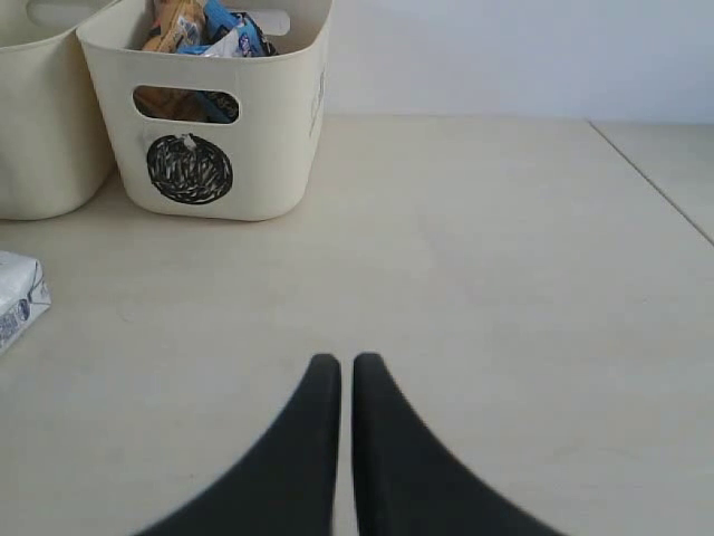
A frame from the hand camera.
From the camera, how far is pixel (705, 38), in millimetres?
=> 638
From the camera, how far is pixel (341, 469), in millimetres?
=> 109
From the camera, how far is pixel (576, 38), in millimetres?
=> 631
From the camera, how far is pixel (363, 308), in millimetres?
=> 396
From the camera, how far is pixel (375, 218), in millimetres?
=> 492
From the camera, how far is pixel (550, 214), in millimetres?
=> 514
